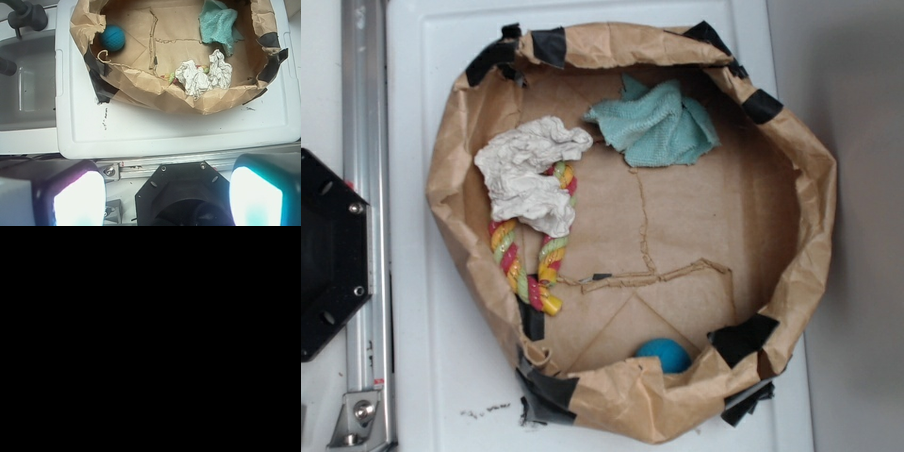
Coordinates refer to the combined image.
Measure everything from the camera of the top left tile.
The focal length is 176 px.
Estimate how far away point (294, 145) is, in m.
0.29
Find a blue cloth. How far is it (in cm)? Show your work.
Pixel: (218, 23)
Endpoints: (199, 15), (242, 38)
Size in pixels = √((242 - 199)² + (38 - 15)²) = 49 px
Actual size ≈ 8.3 cm
Depth = focal length · actual size / size in pixels = 176 · 8.3 / 49 = 29.8 cm
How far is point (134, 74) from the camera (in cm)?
18.9
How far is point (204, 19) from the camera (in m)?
0.29
